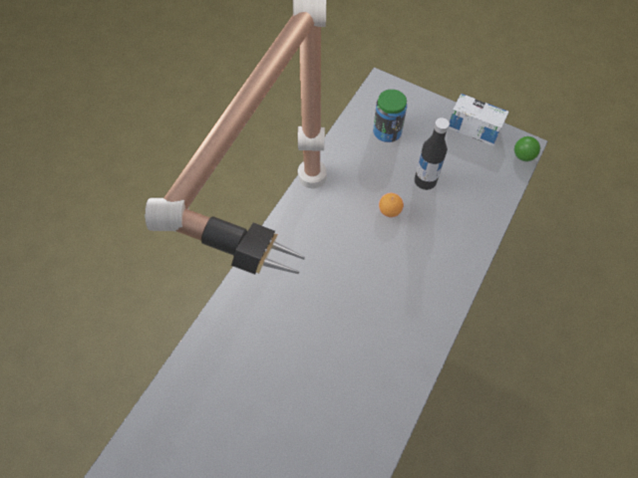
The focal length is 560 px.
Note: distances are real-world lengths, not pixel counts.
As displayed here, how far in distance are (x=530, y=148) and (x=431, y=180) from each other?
278mm

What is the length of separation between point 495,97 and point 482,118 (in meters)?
1.051

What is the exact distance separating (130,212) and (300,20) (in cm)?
132.3

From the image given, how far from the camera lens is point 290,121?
2343mm

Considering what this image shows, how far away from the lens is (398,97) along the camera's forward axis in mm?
1419

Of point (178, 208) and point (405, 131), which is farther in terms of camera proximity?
point (405, 131)

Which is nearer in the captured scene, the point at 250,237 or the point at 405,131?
the point at 250,237

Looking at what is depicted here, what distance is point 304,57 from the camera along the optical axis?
3.719ft

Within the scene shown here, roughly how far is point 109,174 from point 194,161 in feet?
4.533

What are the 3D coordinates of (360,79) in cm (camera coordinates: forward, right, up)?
(245.2, 18.1, 69.7)

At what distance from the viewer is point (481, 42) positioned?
8.385 ft

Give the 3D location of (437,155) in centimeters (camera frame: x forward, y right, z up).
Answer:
(131.8, 27.9, 19.6)

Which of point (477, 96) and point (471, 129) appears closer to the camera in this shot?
point (471, 129)

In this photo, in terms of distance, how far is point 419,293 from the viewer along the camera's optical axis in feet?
4.308

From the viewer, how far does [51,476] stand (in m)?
1.723

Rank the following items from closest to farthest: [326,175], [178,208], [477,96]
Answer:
[178,208]
[326,175]
[477,96]

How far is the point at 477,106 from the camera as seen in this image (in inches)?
57.99

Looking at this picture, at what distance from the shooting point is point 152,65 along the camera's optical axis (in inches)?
98.00

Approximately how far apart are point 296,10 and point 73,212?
1.439m

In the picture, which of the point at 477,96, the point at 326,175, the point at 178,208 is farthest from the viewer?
the point at 477,96

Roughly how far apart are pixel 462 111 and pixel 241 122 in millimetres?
696

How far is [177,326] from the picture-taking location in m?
1.938

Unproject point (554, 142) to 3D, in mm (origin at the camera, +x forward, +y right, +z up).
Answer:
(2291, 975, 397)
